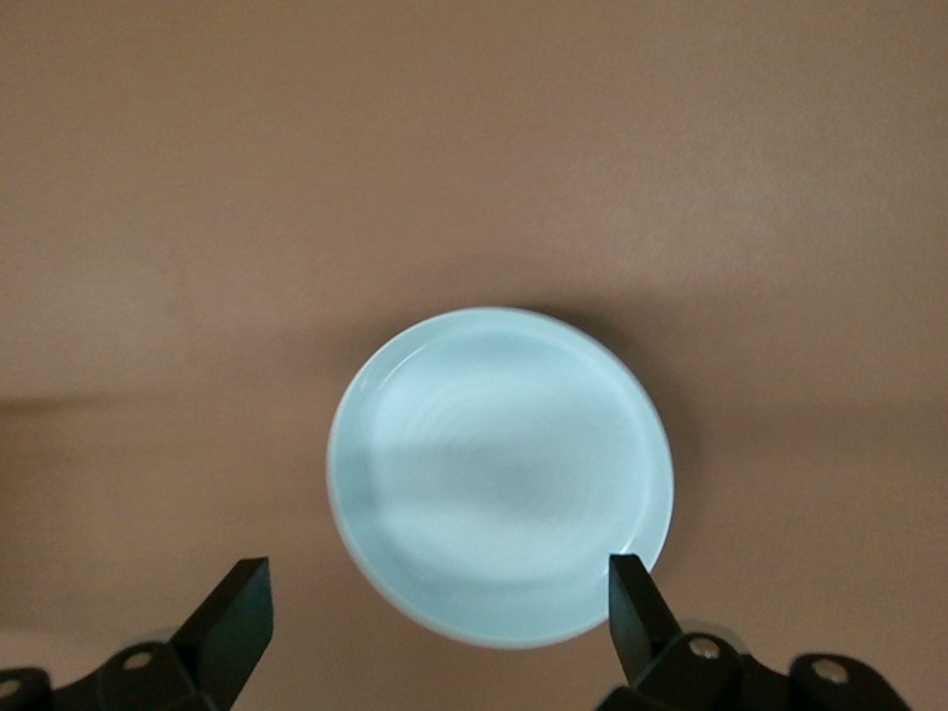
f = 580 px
the plate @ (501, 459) L-R distance from jaws:
right by 26 mm
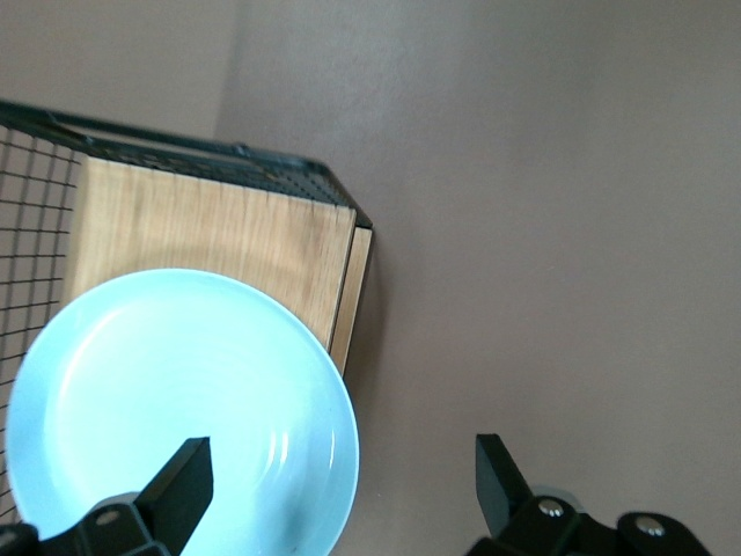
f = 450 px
the plate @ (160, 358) L-R distance from jaws:
left by 103 mm
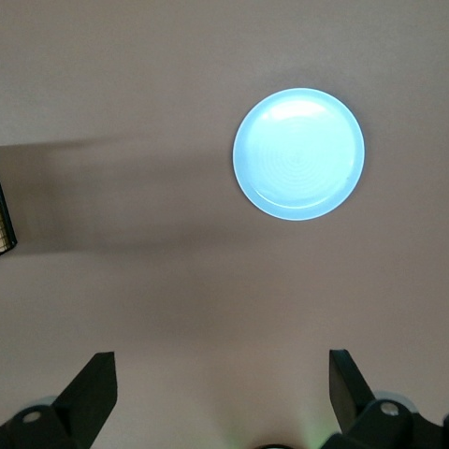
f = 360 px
the plate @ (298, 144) L-R distance from jaws:
right by 90 mm
